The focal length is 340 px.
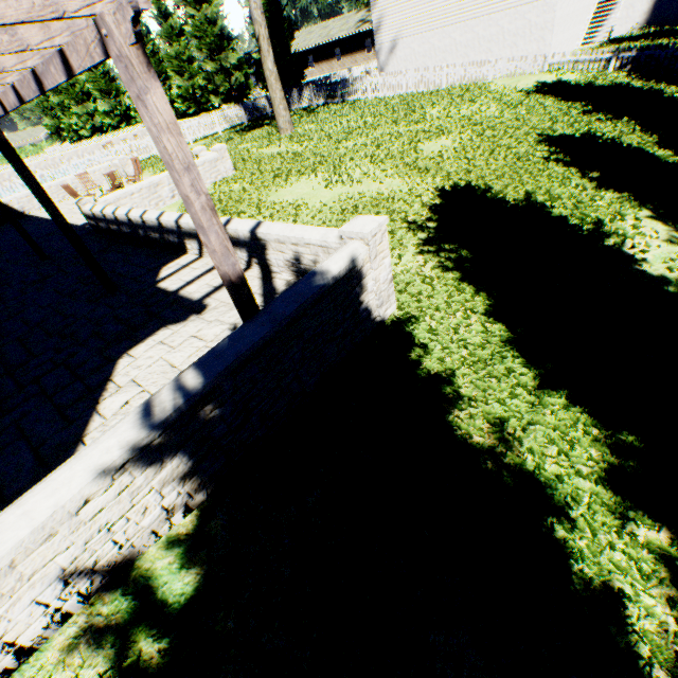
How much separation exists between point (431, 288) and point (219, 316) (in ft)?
11.3

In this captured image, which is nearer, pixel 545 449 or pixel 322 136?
pixel 545 449

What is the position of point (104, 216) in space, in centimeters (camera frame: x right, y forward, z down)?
(-639, 923, -333)

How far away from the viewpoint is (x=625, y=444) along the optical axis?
345 centimetres

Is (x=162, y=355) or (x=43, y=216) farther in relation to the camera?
(x=43, y=216)

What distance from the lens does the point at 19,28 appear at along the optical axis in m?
2.27

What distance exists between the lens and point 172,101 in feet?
126

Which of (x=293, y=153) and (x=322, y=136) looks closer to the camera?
(x=293, y=153)

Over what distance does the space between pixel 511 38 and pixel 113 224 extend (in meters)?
21.4

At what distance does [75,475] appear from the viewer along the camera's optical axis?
2.28 m

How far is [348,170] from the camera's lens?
10.8 meters

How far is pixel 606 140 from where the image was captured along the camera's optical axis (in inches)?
373

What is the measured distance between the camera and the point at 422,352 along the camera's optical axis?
470cm

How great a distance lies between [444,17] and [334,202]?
18255mm

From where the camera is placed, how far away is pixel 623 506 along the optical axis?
9.90 feet

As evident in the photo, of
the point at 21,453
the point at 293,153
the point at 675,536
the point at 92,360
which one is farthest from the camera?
the point at 293,153

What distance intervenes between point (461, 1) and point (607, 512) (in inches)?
977

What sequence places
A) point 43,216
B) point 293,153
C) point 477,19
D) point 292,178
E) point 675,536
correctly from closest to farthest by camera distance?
point 675,536, point 292,178, point 293,153, point 43,216, point 477,19

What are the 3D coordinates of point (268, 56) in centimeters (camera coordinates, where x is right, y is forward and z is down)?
(-331, 1594, -1327)

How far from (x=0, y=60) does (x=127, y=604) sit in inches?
173

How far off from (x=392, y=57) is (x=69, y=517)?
27532mm

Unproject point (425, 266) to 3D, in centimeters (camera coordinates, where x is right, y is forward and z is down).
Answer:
(160, 630, -135)

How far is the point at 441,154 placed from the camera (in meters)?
10.3
